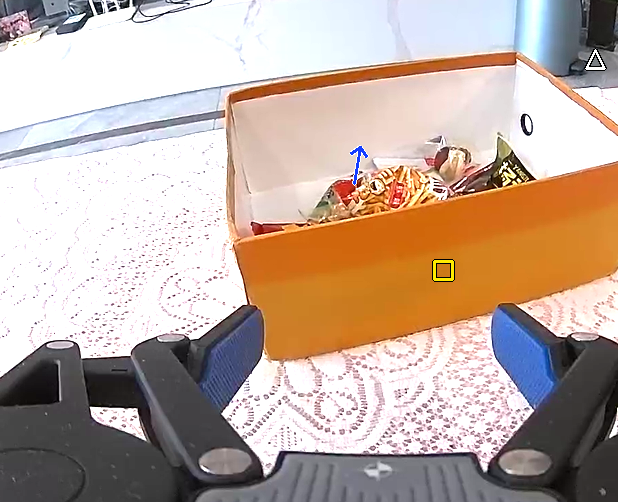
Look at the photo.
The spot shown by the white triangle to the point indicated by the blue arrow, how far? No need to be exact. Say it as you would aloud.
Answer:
one hundred sixty-seven centimetres
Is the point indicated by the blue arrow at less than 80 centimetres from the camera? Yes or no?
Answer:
yes
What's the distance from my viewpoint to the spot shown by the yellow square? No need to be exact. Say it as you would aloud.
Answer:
thirty-three centimetres
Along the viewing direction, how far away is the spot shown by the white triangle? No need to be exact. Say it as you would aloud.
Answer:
one hundred sixty-four centimetres
